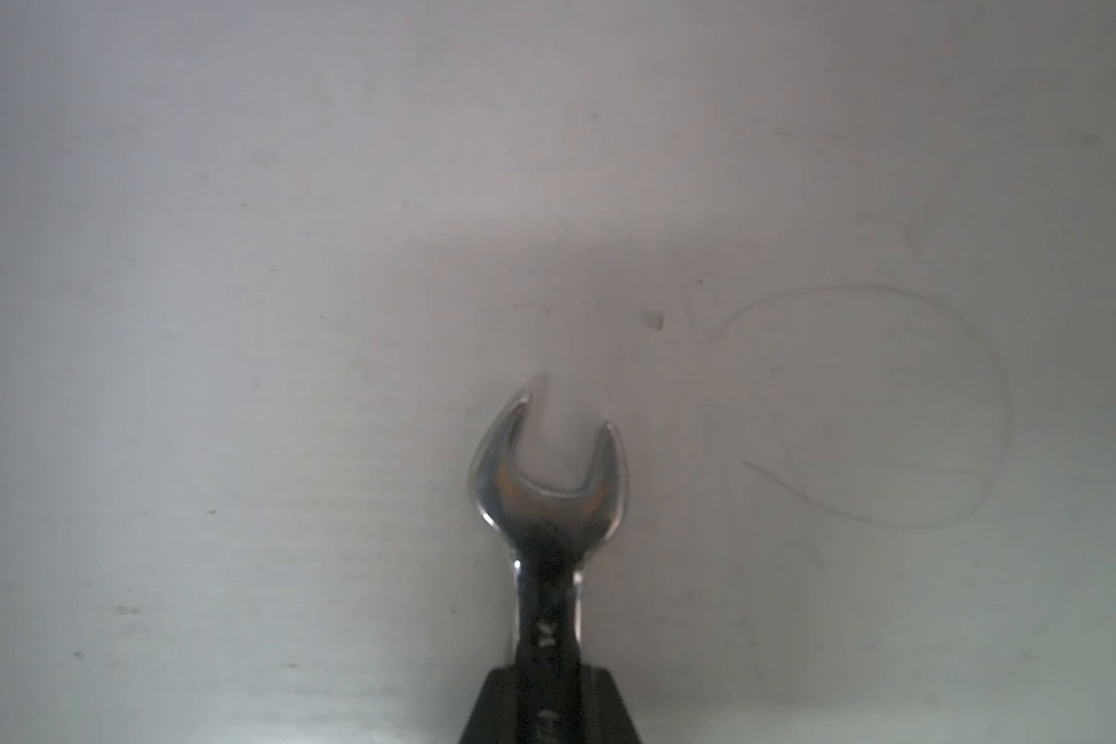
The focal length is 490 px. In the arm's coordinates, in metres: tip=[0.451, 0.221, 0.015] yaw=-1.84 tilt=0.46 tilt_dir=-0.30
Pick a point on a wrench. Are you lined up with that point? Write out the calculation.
Wrench: at (549, 519)
Spot straight below the gripper: (541, 694)
Error right in the image ~ 0.001 m
Error up in the image ~ 0.033 m
Image right, in the arm's axes = (cos(yaw), sin(yaw)) = (cos(-1.84), sin(-1.84)) = (-0.266, -0.964)
Image up, in the arm's axes = (-sin(yaw), cos(yaw)) = (0.964, -0.266)
Move = error right * image right + error up * image up = 0.001 * (-0.266, -0.964) + 0.033 * (0.964, -0.266) = (0.032, -0.010) m
New position = tip + move = (0.451, 0.221) + (0.032, -0.010) = (0.483, 0.211) m
Length of the move = sqrt(0.032**2 + (-0.010)**2) = 0.034 m
Lined up (within 0.02 m)? 0.034 >= 0.02, so no
